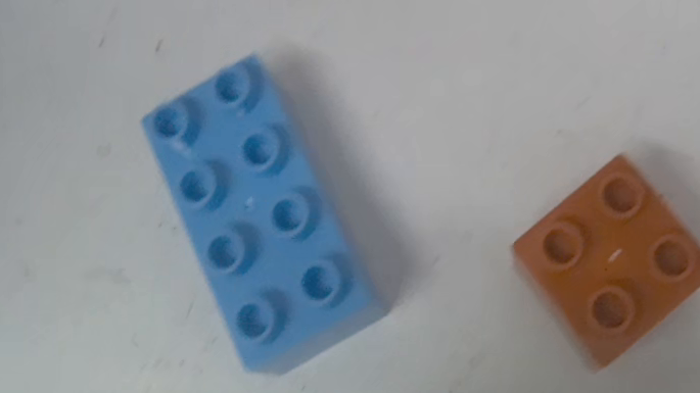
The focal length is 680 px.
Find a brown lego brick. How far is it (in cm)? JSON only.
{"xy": [611, 257], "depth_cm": 14.7}
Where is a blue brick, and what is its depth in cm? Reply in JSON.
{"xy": [297, 299], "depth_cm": 15.2}
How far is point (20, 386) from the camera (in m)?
0.172
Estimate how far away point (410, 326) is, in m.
0.165
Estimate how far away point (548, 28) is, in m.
0.174
